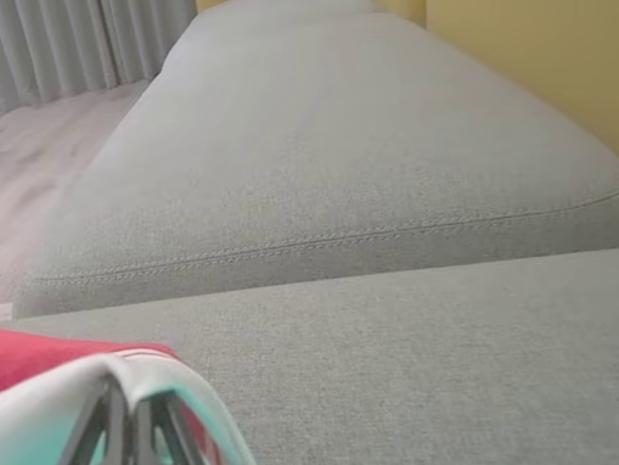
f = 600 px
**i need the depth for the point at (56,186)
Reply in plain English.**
The point at (56,186) has a depth from the camera of 192.4cm.

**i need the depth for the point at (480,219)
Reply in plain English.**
The point at (480,219) has a depth from the camera of 51.5cm.

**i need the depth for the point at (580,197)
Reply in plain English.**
The point at (580,197) has a depth from the camera of 53.2cm.

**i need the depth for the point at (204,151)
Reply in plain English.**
The point at (204,151) has a depth from the camera of 66.9cm.

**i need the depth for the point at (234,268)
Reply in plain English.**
The point at (234,268) has a depth from the camera of 50.7cm.

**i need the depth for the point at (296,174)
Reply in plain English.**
The point at (296,174) has a depth from the camera of 58.0cm.

